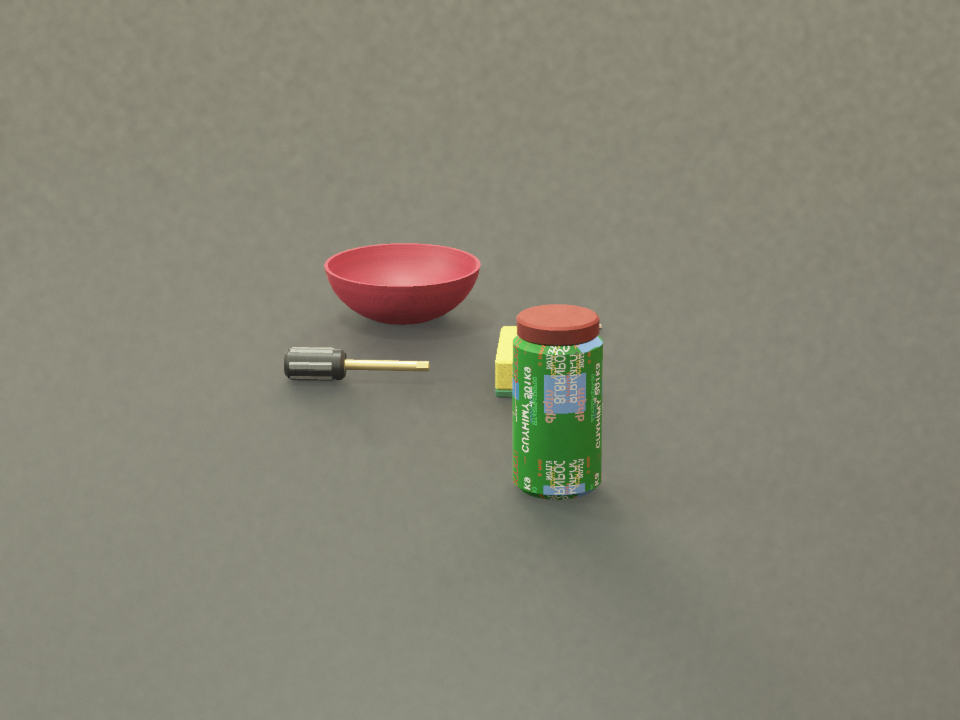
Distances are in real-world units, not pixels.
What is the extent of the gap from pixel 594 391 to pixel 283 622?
0.340 metres

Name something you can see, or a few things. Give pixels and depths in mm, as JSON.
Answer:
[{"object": "jar", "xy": [557, 402], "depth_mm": 2347}, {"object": "screwdriver", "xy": [336, 364], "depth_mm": 2635}]

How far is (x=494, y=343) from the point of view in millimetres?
2749

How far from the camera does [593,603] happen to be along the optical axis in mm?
2181

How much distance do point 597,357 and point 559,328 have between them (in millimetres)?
41

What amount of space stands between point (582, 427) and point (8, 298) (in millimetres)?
736

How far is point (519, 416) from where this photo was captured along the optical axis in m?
2.367

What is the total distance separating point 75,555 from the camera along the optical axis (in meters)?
2.270

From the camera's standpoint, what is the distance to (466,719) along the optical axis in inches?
78.64

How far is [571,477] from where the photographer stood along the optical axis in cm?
236.6

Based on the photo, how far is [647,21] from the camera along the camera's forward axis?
4053 millimetres

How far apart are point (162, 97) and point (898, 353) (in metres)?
1.218

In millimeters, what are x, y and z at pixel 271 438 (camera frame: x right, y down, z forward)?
(-166, 62, 2511)

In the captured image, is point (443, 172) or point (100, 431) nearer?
point (100, 431)

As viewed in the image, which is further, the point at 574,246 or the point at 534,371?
the point at 574,246

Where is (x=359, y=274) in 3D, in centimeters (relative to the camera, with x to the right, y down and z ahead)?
(-10.9, -7.7, 286.3)

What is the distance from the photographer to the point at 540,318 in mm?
2354

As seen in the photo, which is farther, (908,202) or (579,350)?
(908,202)
